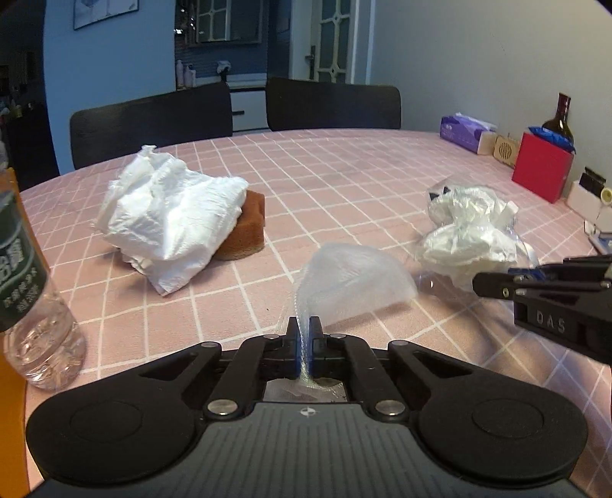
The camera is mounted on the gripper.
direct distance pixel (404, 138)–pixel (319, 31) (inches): 54.8
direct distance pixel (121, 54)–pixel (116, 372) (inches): 72.9
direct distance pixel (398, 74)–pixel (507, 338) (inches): 42.7
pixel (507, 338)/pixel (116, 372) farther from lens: pixel (507, 338)
